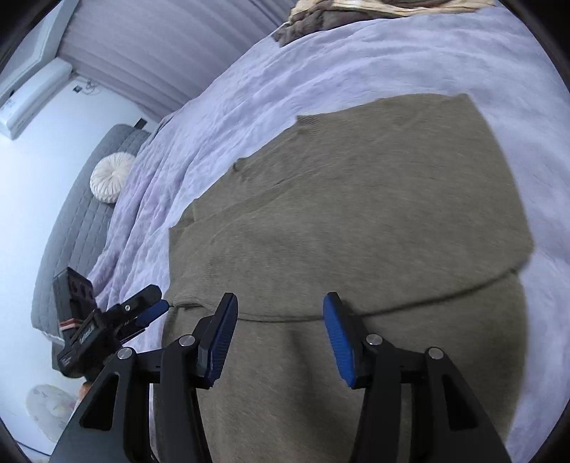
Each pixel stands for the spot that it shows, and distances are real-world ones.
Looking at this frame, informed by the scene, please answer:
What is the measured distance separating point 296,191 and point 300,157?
0.048 m

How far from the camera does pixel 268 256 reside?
0.196 m

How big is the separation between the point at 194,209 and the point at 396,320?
0.353 meters

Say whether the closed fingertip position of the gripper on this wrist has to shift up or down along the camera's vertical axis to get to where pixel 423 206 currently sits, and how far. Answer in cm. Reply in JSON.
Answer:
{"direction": "up", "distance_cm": 6.1}

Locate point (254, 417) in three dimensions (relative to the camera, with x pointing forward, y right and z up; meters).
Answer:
(0.133, -0.021, -0.141)

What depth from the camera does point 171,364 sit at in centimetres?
6.2

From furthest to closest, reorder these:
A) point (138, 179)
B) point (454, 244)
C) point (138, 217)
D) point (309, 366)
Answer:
point (138, 179) → point (138, 217) → point (309, 366) → point (454, 244)

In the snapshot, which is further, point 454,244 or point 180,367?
point 454,244

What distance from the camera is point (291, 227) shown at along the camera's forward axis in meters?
0.195

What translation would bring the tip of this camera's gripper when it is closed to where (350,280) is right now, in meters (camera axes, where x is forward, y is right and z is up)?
(0.013, 0.047, 0.010)

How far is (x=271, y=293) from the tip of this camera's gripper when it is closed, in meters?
0.049

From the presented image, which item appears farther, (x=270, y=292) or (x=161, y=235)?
(x=161, y=235)

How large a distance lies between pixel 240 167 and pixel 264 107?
0.482 feet

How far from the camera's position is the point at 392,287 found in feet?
0.397

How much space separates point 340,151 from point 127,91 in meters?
2.399

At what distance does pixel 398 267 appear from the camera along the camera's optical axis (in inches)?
4.86

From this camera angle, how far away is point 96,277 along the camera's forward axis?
0.651 m

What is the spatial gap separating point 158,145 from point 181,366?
1335 mm

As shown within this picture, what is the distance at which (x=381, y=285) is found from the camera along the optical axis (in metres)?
0.127

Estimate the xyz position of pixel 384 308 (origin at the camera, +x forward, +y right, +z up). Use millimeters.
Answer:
(118, 64, -41)

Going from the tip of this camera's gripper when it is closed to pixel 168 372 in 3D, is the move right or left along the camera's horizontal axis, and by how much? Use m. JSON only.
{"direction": "left", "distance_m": 0.039}

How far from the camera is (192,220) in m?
0.369

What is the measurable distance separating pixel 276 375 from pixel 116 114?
236.7cm

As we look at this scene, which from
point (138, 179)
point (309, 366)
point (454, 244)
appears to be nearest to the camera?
point (454, 244)

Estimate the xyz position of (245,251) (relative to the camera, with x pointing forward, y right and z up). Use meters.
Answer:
(0.216, -0.035, -0.010)

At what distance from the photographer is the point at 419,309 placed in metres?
0.104

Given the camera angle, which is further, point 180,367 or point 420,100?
point 420,100
